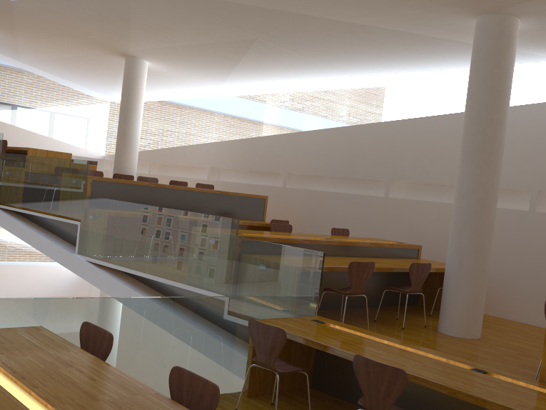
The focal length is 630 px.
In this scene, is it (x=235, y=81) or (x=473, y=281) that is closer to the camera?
(x=473, y=281)

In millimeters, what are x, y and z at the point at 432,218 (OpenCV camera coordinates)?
(2223, 195, 8928)

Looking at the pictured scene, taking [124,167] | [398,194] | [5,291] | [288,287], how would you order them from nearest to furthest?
[288,287] → [398,194] → [124,167] → [5,291]

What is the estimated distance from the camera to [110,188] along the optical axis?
8341 millimetres

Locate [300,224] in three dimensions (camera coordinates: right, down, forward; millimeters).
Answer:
(470, 334, 10758)

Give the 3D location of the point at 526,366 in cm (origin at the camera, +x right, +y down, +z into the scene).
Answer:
(217, 139, 548)

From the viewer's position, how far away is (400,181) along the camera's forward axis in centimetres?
948

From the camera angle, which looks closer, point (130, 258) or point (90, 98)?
point (130, 258)

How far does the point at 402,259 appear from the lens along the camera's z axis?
7926 millimetres

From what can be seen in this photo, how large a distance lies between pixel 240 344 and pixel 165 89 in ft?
32.1

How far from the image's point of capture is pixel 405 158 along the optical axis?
30.6 feet

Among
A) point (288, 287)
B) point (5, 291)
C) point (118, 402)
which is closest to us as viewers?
point (118, 402)

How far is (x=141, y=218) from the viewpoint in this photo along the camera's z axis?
7222 millimetres

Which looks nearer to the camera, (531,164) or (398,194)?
(531,164)

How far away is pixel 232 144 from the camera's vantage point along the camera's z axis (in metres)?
12.2

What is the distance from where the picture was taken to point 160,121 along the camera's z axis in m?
14.4

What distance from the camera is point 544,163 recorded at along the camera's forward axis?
786cm

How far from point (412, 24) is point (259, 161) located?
4870mm

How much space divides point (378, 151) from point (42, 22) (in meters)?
6.01

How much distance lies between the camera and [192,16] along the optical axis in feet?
27.6

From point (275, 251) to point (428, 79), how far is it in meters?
4.69

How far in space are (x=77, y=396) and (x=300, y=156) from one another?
8406mm

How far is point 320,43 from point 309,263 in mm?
4163
